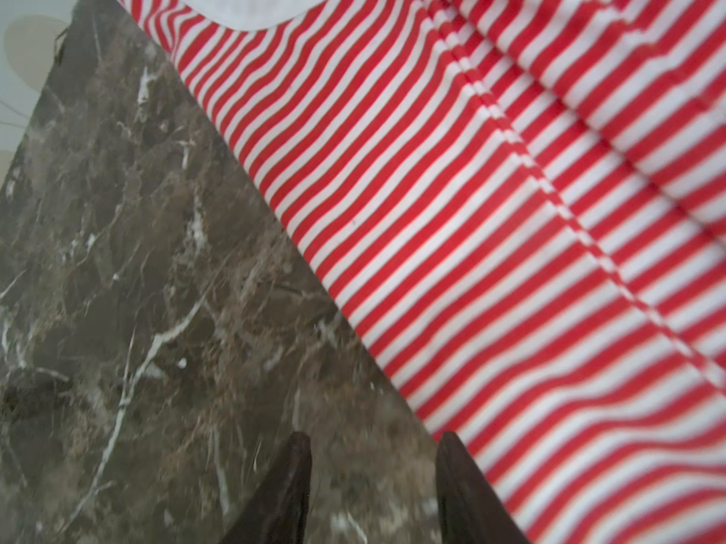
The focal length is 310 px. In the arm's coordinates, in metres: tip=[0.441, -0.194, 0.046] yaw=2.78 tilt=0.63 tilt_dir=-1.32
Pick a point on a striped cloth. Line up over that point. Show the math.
Striped cloth: pixel (531, 174)
Going straight down, the gripper lands at: (402, 412)
Offset right in the picture ≈ 0.047 m
Offset up in the picture ≈ 0.081 m
Picture right, in the arm's axes = (cos(yaw), sin(yaw)) = (cos(2.78), sin(2.78)) = (-0.935, 0.354)
Picture up, in the arm's axes = (-sin(yaw), cos(yaw)) = (-0.354, -0.935)
Move = offset right × picture right + offset up × picture up = 0.047 × (-0.935, 0.354) + 0.081 × (-0.354, -0.935) = (-0.073, -0.059) m
New position = tip + move = (0.441, -0.194) + (-0.073, -0.059) = (0.368, -0.253) m
Length of the move = √((-0.073)² + (-0.059)²) = 0.094 m
Already lined up (within 0.02 m)? 0.094 ≥ 0.02, so no
